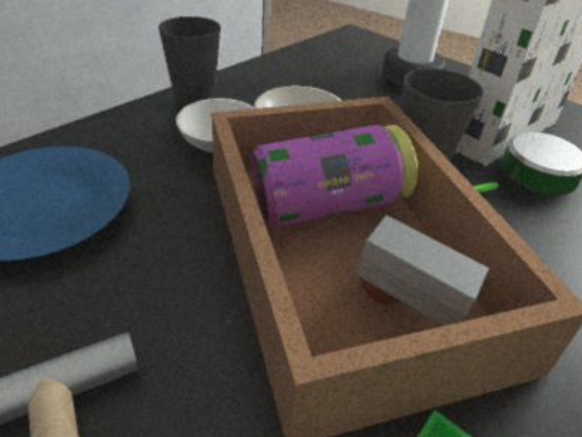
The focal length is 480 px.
Q: Depth reading at point <373, 275>? In cm, please. Digits only.
A: 35.5
Q: Let me know the depth of the can at <543, 163>. In cm, please. Digits only.
A: 51.7
Q: I'd like the distance from the camera to the box at <421, 272>. In cm, please. Digits only.
A: 32.7
Q: The cup at <440, 114> and point <500, 275>: distance? In cm, please. Digits only.
A: 18.2
Q: The cup at <440, 114> is how far from the camera? In cm, please. Digits only.
A: 47.9
Q: Estimate how far point <514, 303> lies from the box at <421, 272> in the physical scene. In cm, please. Digits only.
A: 9.4
Q: I'd like the distance from the camera to point <27, 182>. In cm, please. Digits only.
A: 48.8
Q: Point <285, 158> or point <534, 108>, which one's closer?
A: point <285, 158>
